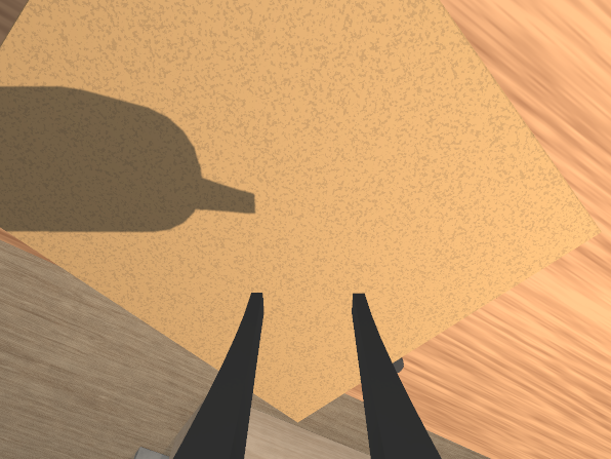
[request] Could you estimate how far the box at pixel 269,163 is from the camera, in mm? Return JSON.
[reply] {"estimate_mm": 181}
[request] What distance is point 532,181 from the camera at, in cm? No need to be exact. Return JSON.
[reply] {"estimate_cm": 18}
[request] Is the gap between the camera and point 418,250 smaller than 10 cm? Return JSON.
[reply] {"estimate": false}
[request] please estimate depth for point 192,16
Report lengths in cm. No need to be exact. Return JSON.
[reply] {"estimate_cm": 15}
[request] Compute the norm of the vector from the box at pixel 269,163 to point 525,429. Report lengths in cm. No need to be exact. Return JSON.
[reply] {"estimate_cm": 43}
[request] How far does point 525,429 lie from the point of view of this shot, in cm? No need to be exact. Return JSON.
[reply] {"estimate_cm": 42}
